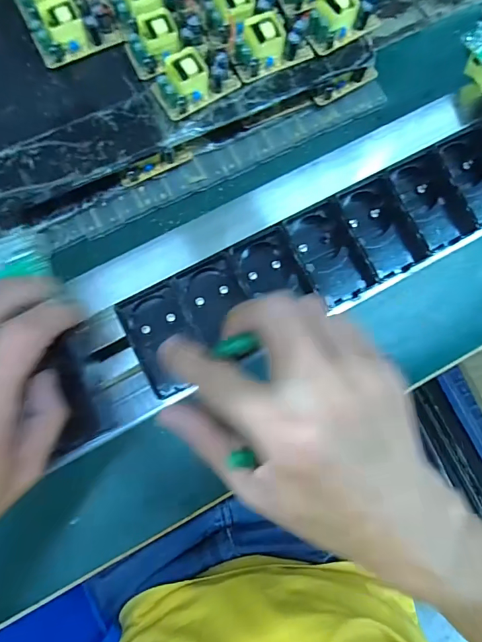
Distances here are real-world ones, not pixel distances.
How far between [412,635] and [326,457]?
14.29 inches

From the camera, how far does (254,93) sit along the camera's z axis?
1.068 feet

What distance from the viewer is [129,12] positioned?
317 millimetres

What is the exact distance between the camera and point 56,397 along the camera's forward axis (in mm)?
246

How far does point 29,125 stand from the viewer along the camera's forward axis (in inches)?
12.41

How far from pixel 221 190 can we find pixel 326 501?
0.917ft

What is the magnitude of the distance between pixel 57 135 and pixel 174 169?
0.09 metres

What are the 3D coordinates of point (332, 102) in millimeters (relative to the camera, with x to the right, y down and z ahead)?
(83, -198, 361)

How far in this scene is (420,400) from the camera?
760 mm

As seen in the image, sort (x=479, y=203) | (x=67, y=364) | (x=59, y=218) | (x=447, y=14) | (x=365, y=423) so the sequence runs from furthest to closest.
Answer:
1. (x=447, y=14)
2. (x=59, y=218)
3. (x=479, y=203)
4. (x=67, y=364)
5. (x=365, y=423)

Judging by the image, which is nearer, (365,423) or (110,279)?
(365,423)

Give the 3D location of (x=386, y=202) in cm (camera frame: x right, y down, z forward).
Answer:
(10.7, -8.7, 29.0)

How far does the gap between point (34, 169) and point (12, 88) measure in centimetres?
7.3

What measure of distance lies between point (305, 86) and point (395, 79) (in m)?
0.12

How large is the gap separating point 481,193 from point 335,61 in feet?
0.53

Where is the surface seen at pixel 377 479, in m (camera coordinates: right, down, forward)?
(0.063, 0.074, 0.179)

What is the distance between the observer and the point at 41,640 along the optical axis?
479mm

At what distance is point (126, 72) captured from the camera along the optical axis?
327 mm

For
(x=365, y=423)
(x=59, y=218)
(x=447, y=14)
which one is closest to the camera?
(x=365, y=423)

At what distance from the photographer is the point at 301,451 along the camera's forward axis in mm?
161

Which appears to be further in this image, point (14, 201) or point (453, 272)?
point (453, 272)

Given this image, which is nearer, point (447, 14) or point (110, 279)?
point (110, 279)

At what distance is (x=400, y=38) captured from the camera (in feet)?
1.26
